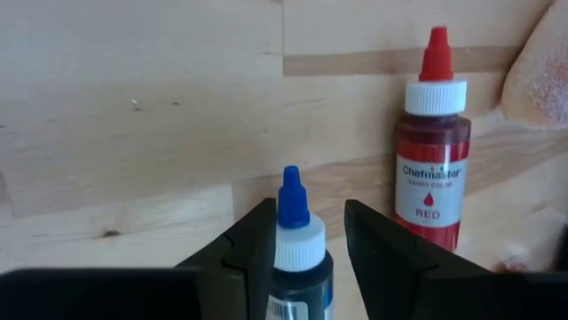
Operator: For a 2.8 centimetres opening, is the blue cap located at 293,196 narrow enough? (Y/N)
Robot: Y
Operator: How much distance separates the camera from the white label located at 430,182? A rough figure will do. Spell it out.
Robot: Fifteen centimetres
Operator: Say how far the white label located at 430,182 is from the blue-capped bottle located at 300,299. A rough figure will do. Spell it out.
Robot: Nine centimetres
